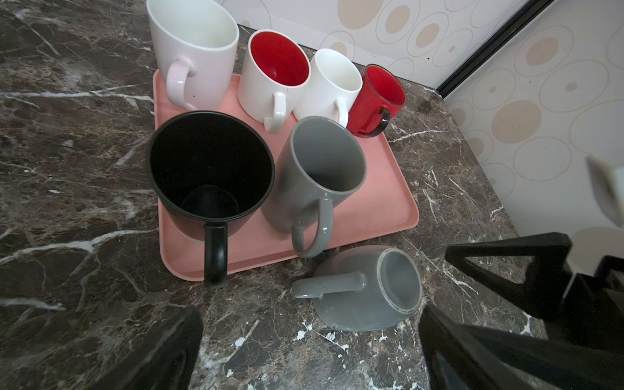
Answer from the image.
Between the grey mug seen at (x=362, y=290) and the black mug seen at (x=209, y=157), which would min() with key set to pixel x return, the grey mug seen at (x=362, y=290) or the black mug seen at (x=209, y=157)? Answer: the black mug
When handing tools across in bottom-to-top image order, which of the white-based mug seen at (x=193, y=29) or the grey mug seen at (x=362, y=290) passes over first? Answer: the grey mug
Turn the picture a quarter turn counterclockwise: would the grey mug seen at (x=362, y=290) be below or above the white-based mug seen at (x=193, y=29)? Answer: above
Would nudging the camera leftward bring the white-based mug seen at (x=193, y=29) closer to the middle of the view? Answer: yes
